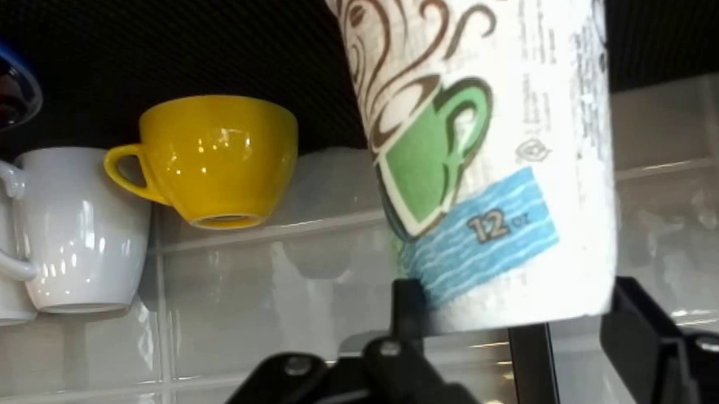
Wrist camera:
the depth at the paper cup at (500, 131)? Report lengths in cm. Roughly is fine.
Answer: about 14 centimeters
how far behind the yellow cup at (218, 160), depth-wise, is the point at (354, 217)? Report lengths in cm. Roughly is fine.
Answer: about 8 centimeters
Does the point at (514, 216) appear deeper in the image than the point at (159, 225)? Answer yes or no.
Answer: no
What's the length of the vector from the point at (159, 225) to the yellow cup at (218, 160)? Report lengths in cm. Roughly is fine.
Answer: about 15 centimeters
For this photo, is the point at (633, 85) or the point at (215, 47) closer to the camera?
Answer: the point at (215, 47)
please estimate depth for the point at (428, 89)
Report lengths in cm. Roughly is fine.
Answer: about 15 centimeters
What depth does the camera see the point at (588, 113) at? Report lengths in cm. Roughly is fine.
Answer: about 15 centimeters
